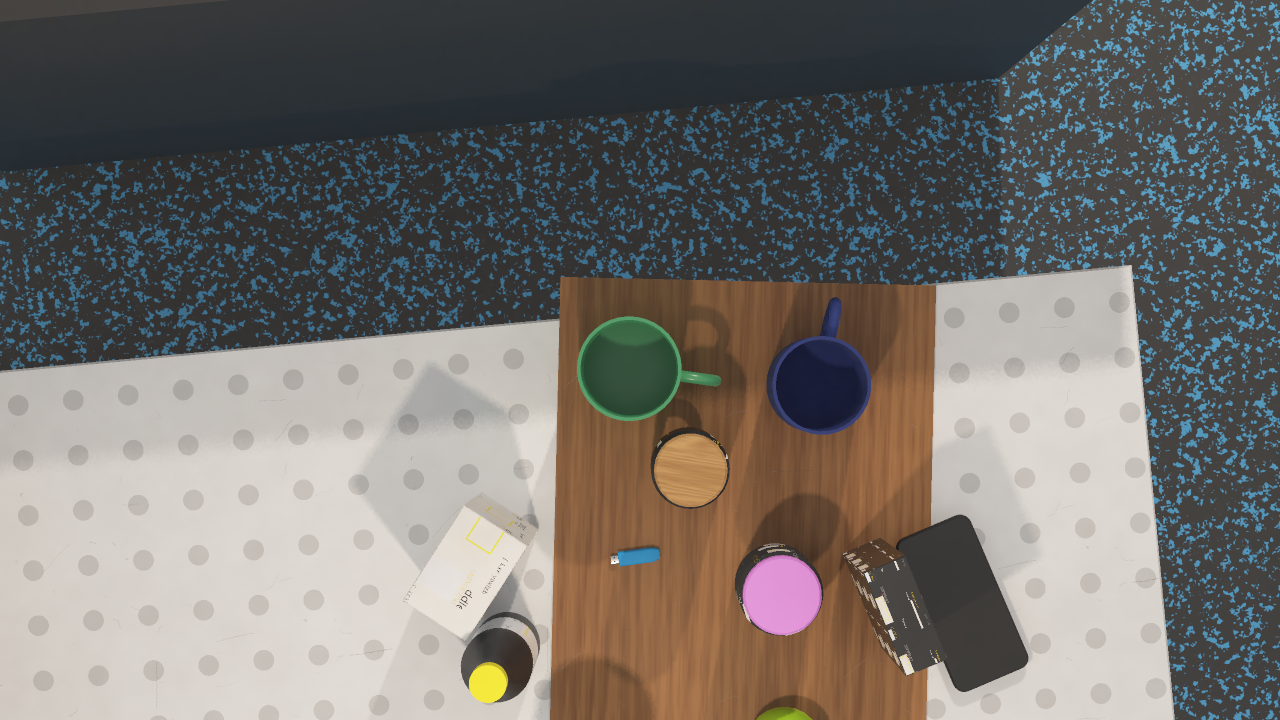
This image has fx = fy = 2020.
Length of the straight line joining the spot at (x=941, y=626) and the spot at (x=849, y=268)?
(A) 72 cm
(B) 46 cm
(A)
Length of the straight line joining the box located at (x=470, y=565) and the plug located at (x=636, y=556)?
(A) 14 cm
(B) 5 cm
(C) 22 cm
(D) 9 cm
(C)
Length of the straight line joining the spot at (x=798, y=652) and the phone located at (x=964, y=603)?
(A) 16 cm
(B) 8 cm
(A)
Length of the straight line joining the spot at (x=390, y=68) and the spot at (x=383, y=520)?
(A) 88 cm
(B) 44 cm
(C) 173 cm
(B)
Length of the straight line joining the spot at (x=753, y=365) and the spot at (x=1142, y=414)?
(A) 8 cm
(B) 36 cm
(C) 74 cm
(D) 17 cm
(B)
